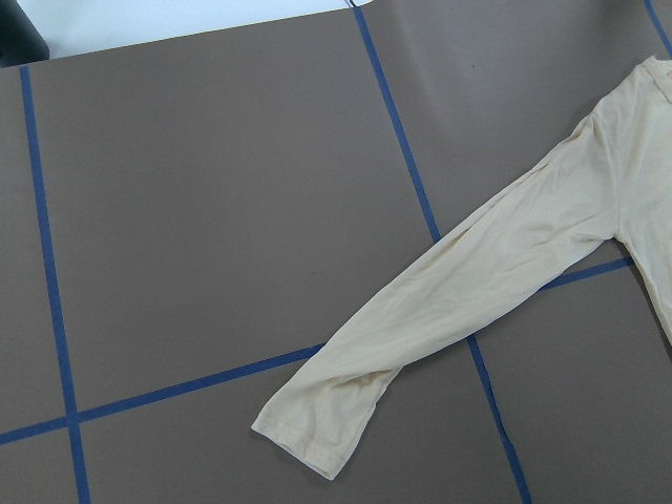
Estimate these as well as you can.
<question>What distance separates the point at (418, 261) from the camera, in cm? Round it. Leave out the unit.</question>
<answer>53</answer>
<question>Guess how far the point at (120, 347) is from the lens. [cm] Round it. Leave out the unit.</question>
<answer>48</answer>
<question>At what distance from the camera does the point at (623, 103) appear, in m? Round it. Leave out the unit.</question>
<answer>0.61</answer>
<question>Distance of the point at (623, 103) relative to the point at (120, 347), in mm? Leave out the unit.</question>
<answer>654</answer>
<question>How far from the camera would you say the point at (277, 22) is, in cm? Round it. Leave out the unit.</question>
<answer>60</answer>
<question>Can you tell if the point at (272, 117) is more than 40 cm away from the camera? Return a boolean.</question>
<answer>True</answer>
